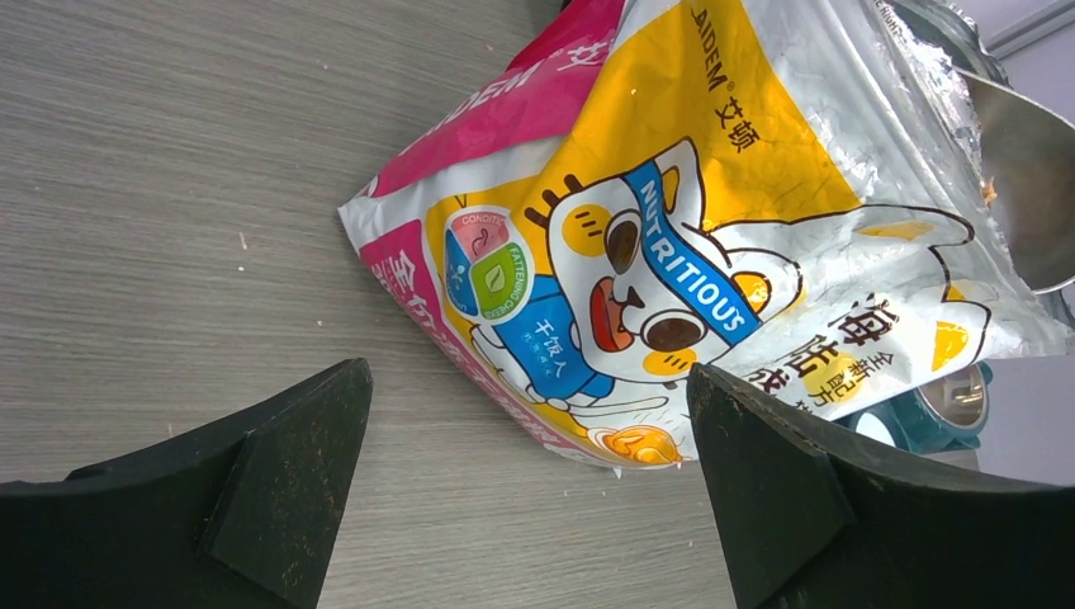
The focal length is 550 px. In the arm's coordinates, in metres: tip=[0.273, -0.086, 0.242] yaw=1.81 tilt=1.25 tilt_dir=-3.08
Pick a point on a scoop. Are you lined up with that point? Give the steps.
Scoop: at (1028, 138)
Spot straight below the gripper: (352, 441)
Gap right in the picture ≈ 0.210 m
Gap up in the picture ≈ 0.111 m
Picture right, in the arm's axes = (cos(yaw), sin(yaw)) = (cos(1.81), sin(1.81)) = (-0.237, 0.972)
Picture up, in the arm's axes = (-sin(yaw), cos(yaw)) = (-0.972, -0.237)
Move = gap right · picture right + gap up · picture up = 0.210 · (-0.237, 0.972) + 0.111 · (-0.972, -0.237) = (-0.158, 0.178) m
Goal = tip + move = (0.273, -0.086) + (-0.158, 0.178) = (0.115, 0.092) m
Length of the move = √((-0.158)² + 0.178²) = 0.238 m
Lined up (within 0.02 m)? 0.238 ≥ 0.02, so no
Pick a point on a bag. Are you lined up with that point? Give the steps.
Bag: at (692, 199)
Spot straight below the gripper: (352, 441)
Gap right in the picture ≈ 0.055 m
Gap up in the picture ≈ 0.061 m
Picture right, in the arm's axes = (cos(yaw), sin(yaw)) = (cos(1.81), sin(1.81)) = (-0.237, 0.972)
Picture up, in the arm's axes = (-sin(yaw), cos(yaw)) = (-0.972, -0.237)
Move = gap right · picture right + gap up · picture up = 0.055 · (-0.237, 0.972) + 0.061 · (-0.972, -0.237) = (-0.072, 0.039) m
Goal = tip + move = (0.273, -0.086) + (-0.072, 0.039) = (0.201, -0.047) m
Length of the move = √((-0.072)² + 0.039²) = 0.082 m
Lined up (within 0.02 m)? 0.082 ≥ 0.02, so no
